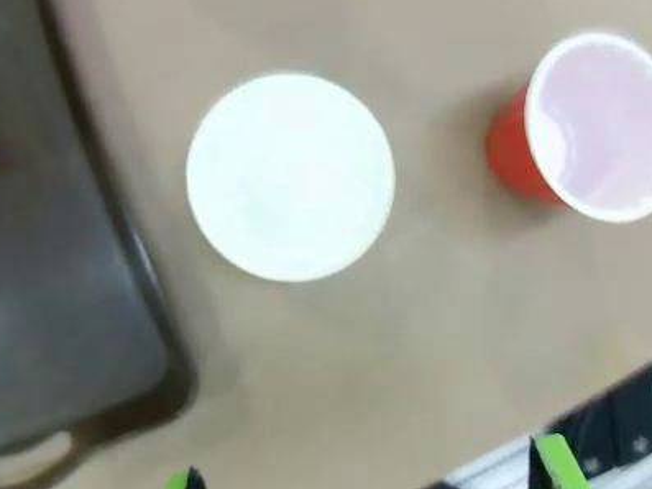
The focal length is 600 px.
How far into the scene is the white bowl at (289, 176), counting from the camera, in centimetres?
31.6 centimetres.

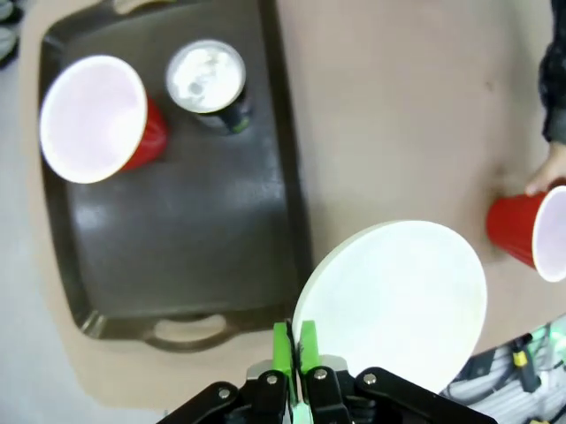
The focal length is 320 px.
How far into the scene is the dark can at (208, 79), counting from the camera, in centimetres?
20.7 centimetres.

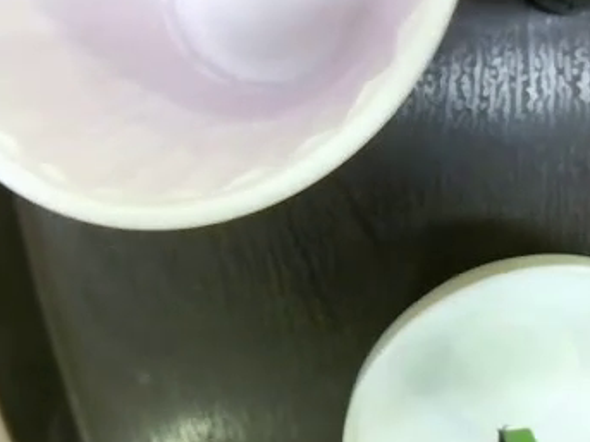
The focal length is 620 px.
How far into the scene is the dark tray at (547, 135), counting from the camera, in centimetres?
19.8 centimetres.

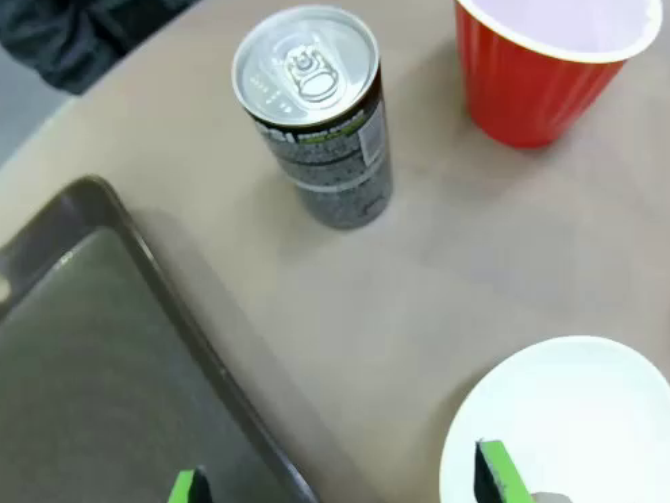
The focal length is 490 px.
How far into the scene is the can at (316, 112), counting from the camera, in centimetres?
17.2 centimetres.

